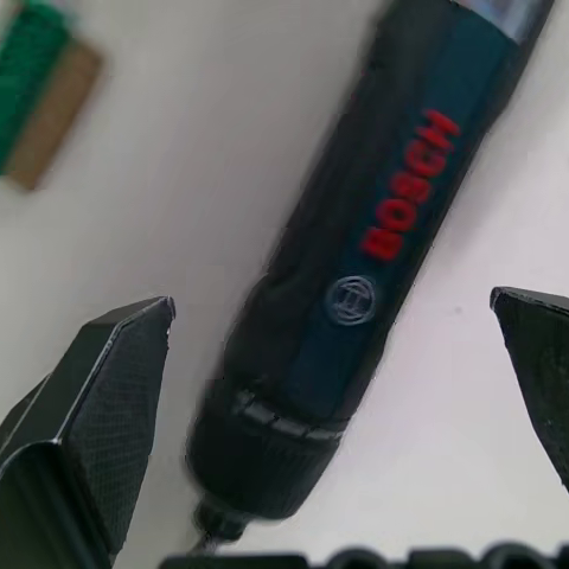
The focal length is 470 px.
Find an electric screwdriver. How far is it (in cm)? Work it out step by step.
Position in the image: (446, 62)
Opposite edges: (286, 229), (408, 289)
Apparent size = sqrt((408 - 286)**2 + (289 - 229)**2) = 136 px
True size ~ 3.3 cm
Depth = focal length * true size / apparent size = 470 * 3.3 / 136 = 11.4 cm
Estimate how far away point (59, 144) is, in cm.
12.9
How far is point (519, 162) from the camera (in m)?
0.129
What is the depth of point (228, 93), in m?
0.128
